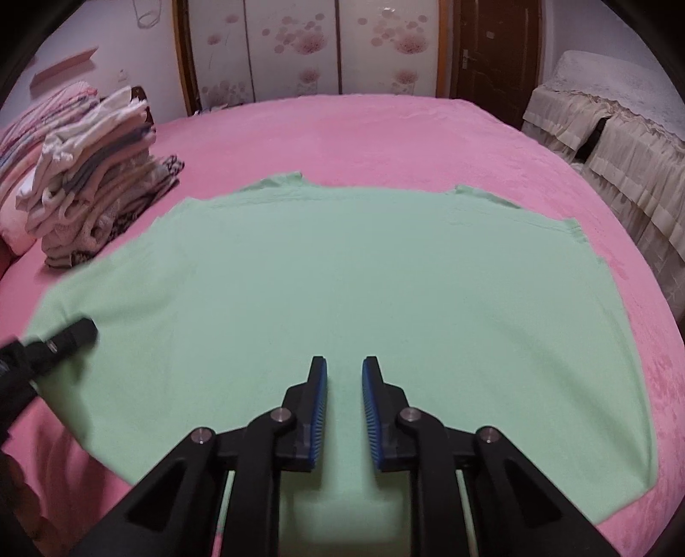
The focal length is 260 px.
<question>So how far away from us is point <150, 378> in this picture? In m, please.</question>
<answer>Its depth is about 0.125 metres.</answer>
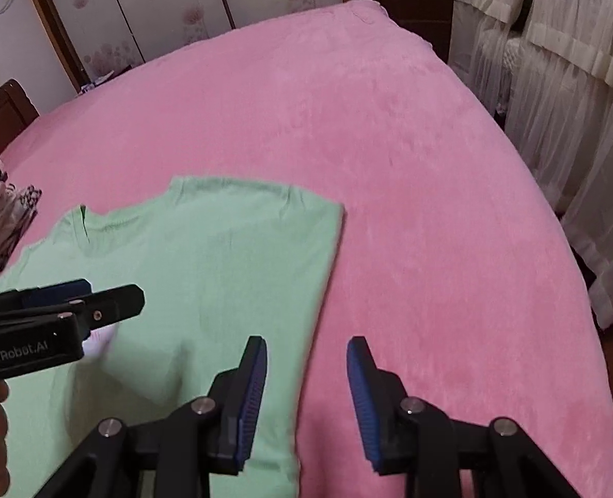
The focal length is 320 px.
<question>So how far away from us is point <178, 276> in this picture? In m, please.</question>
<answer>Its depth is about 0.239 metres.</answer>
